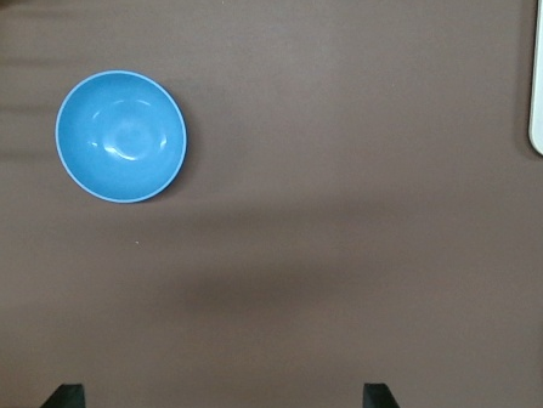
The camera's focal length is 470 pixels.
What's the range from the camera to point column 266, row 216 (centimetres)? approx. 55.0 centimetres
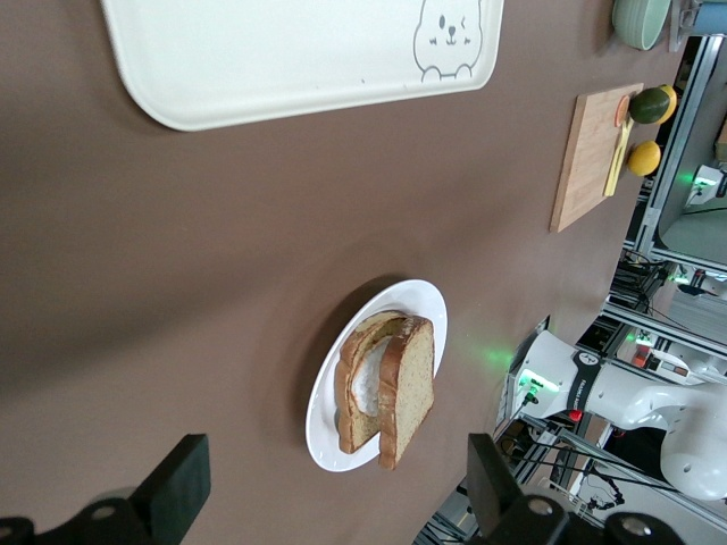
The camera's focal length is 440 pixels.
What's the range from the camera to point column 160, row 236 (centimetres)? approx. 27.2 centimetres
